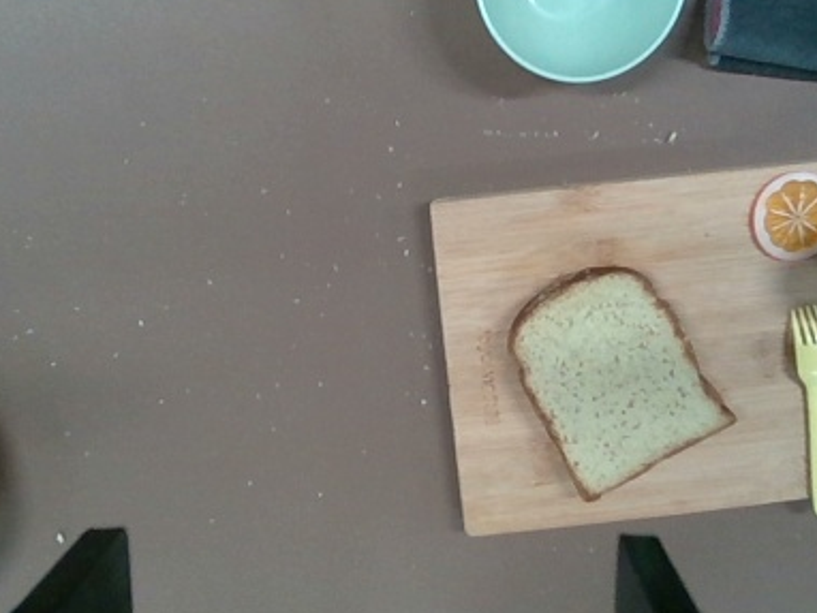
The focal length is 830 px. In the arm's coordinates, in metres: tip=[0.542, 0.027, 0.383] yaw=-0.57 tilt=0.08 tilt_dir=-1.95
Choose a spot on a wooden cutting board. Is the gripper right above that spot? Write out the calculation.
Wooden cutting board: pixel (679, 229)
Spot straight below the gripper: (403, 232)
Offset right in the image ≈ 0.178 m
Offset up in the image ≈ 0.001 m
Image right, in the arm's axes = (cos(yaw), sin(yaw)) = (cos(-0.57), sin(-0.57)) = (0.842, -0.540)
Image up, in the arm's axes = (-sin(yaw), cos(yaw)) = (0.540, 0.842)
Move = offset right * image right + offset up * image up = 0.178 * (0.842, -0.540) + 0.001 * (0.540, 0.842) = (0.150, -0.095) m
Target = tip + move = (0.542, 0.027) + (0.150, -0.095) = (0.692, -0.068) m
Length of the move = sqrt(0.150^2 + (-0.095)^2) = 0.178 m
Lined up (within 0.02 m)? 0.178 >= 0.02, so no
